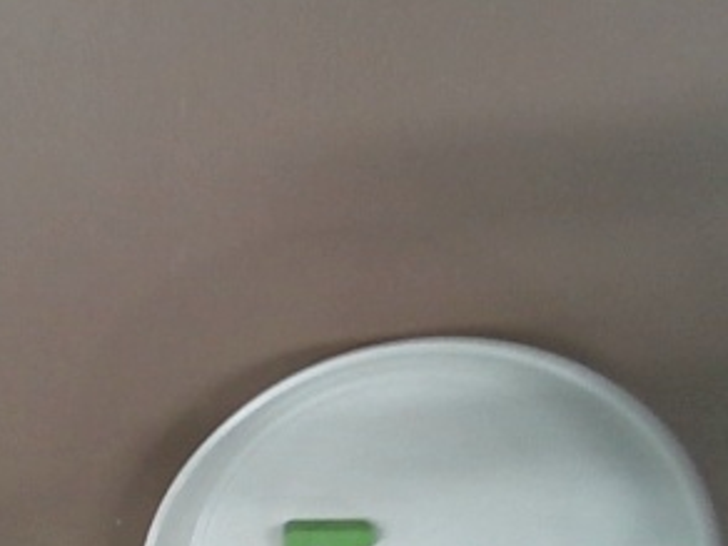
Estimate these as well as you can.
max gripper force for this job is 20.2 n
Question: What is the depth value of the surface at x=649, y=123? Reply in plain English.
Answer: The surface at x=649, y=123 appears at a camera distance of 32.3 centimetres.

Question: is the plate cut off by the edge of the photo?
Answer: yes, the plate runs off the bottom of the photo.

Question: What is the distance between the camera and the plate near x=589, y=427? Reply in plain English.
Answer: The distance between the camera and the plate near x=589, y=427 comes out to 33.1 centimetres.

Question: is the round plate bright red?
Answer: no, the plate is white.

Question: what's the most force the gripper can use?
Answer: 20.2 n

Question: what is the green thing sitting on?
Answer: the white plate

